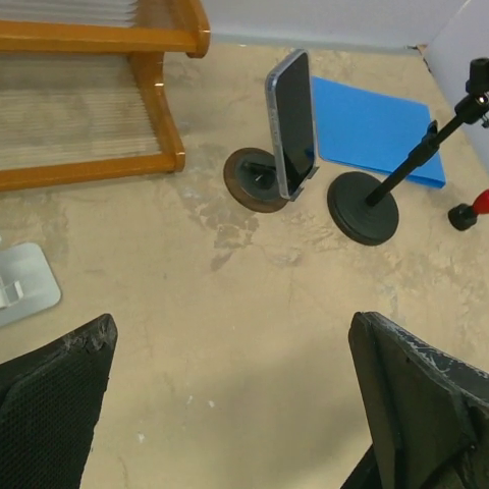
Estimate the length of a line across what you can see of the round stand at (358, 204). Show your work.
True size ≈ 10.9 cm
Opposite edges: (337, 177), (387, 239)
Size in pixels = √((387 - 337)² + (239 - 177)²) = 80 px
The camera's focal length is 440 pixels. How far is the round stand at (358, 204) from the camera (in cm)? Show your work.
Depth = focal length × true size / size in pixels = 440 × 10.9 / 80 = 60.0 cm
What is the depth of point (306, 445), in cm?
44.8
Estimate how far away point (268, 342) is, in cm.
47.7
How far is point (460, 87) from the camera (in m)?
0.864
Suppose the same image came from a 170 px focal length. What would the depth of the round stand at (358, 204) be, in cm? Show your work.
Depth = focal length × true size / size in pixels = 170 × 10.9 / 80 = 23.2 cm
